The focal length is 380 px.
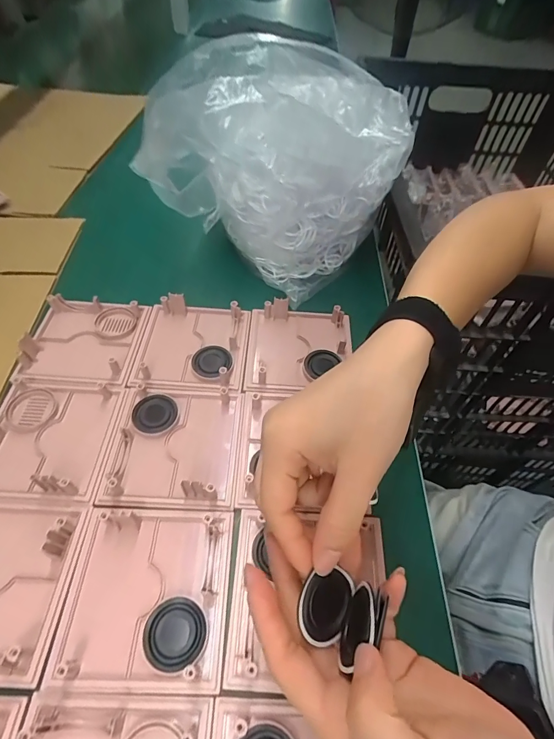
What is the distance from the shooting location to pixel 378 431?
7.66 inches

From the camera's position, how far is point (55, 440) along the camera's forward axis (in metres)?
0.323

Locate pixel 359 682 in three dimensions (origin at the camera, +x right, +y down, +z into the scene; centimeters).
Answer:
(3.3, 12.7, 15.4)

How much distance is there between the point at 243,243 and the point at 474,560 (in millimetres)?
414

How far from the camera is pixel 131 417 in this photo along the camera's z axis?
329 millimetres

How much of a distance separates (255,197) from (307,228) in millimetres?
64

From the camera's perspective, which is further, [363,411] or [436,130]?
[436,130]

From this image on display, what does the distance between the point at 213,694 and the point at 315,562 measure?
0.120 m

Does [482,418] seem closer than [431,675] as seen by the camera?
No

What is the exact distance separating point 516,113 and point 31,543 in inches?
44.14

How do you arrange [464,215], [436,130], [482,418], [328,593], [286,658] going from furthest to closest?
1. [436,130]
2. [482,418]
3. [464,215]
4. [328,593]
5. [286,658]

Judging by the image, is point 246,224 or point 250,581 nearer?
point 250,581

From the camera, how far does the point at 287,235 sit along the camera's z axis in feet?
1.381

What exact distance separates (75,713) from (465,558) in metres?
0.344

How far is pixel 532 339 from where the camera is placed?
43.7 centimetres

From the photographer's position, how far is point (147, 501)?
0.296m

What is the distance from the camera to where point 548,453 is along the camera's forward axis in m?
0.692

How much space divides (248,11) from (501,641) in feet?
4.764

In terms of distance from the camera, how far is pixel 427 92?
0.794 metres

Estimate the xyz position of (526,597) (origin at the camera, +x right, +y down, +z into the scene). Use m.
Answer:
(0.206, 0.188, 0.313)

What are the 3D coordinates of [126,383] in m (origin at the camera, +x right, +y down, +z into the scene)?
(-0.143, 0.013, 0.359)

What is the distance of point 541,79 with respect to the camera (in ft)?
2.481

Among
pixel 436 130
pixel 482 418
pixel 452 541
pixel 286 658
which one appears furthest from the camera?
pixel 436 130
